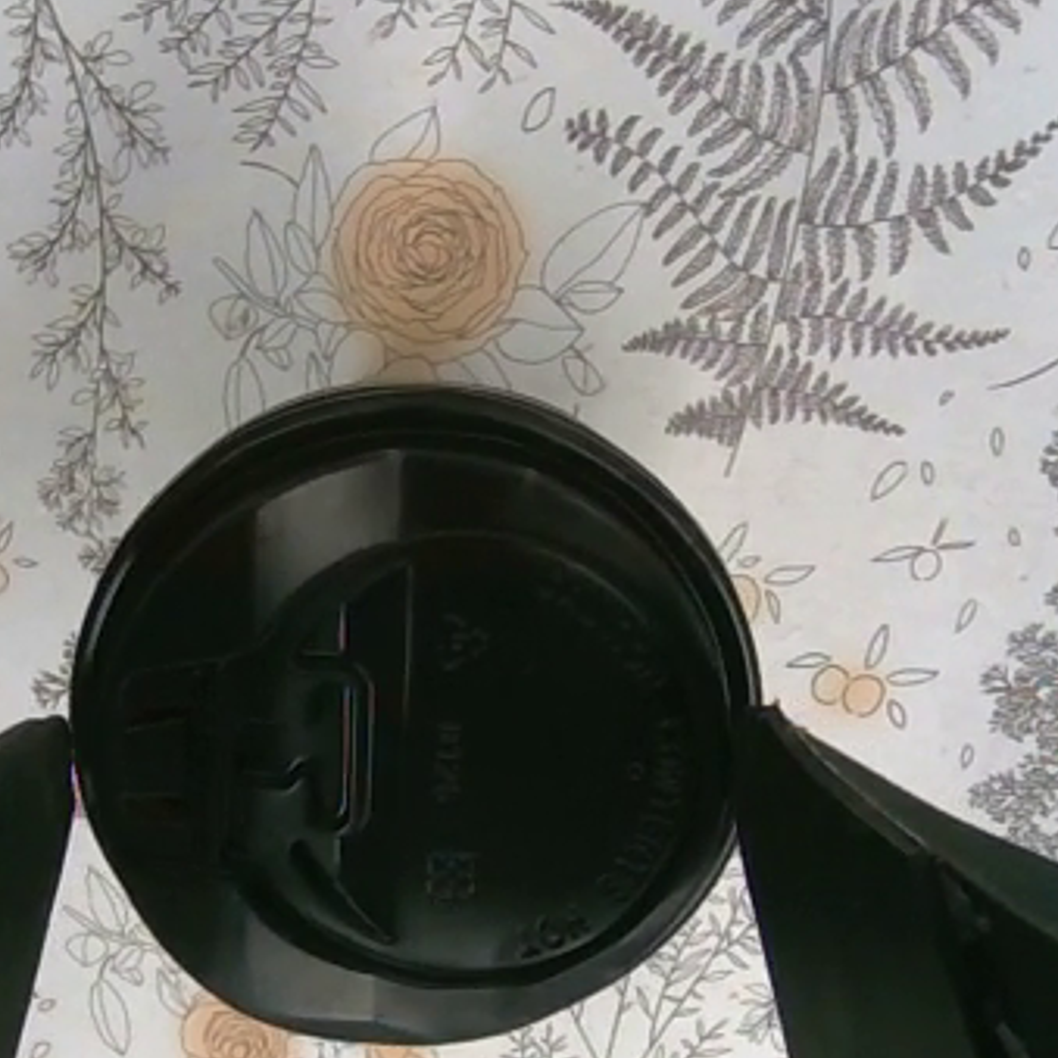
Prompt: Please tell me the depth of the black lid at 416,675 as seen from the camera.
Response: Somewhere near 0.146 metres.

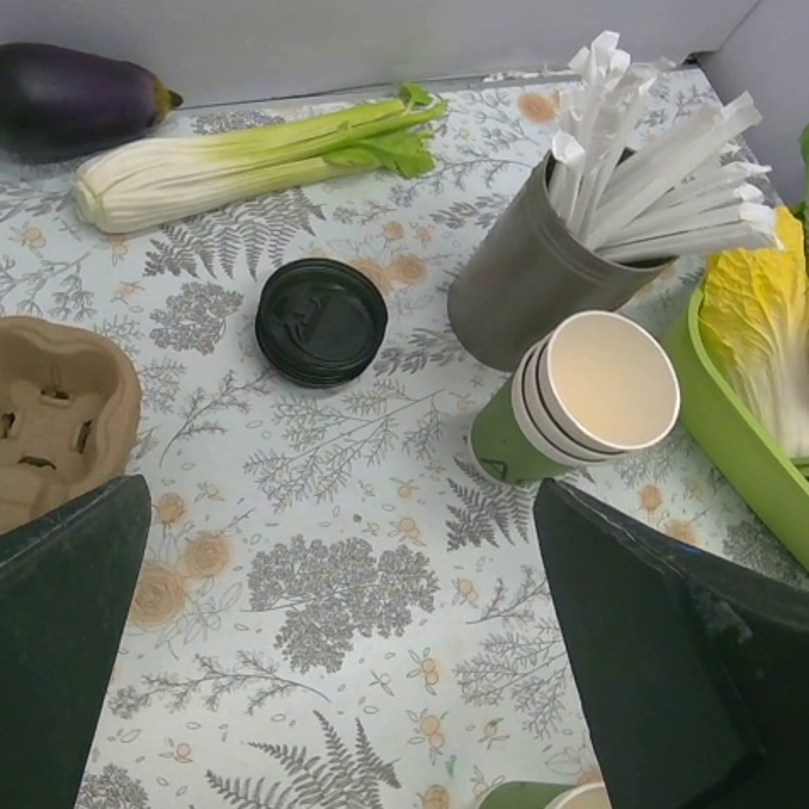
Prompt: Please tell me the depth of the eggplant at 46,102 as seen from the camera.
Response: Somewhere near 0.454 metres.

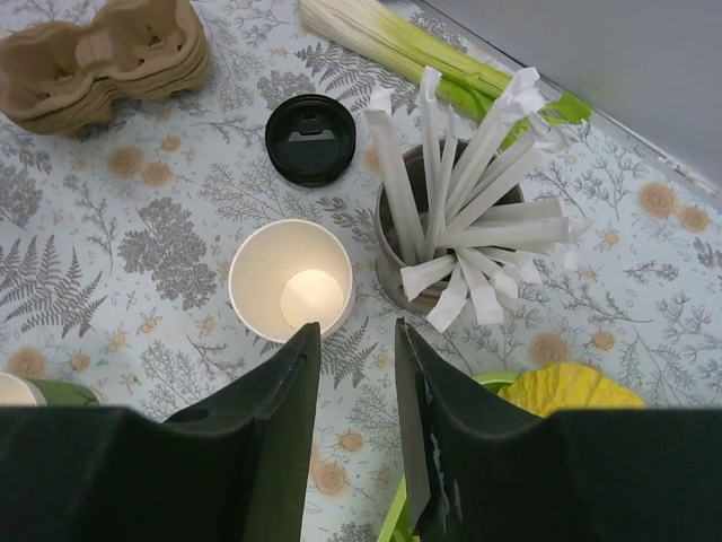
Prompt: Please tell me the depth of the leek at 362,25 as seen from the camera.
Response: Somewhere near 0.482 metres.

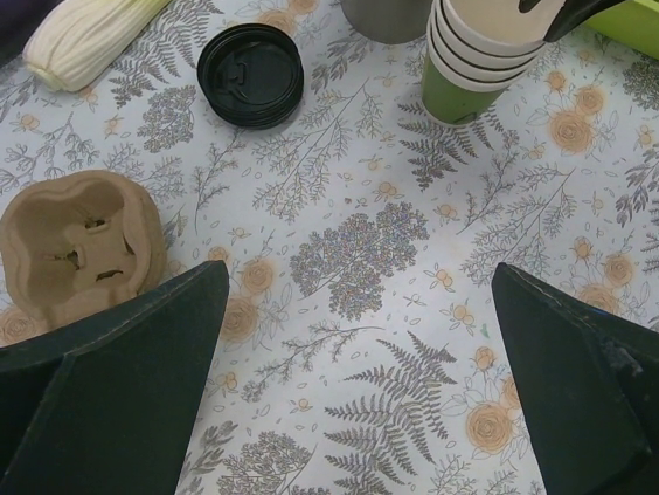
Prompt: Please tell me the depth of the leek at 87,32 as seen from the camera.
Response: Somewhere near 0.410 metres.

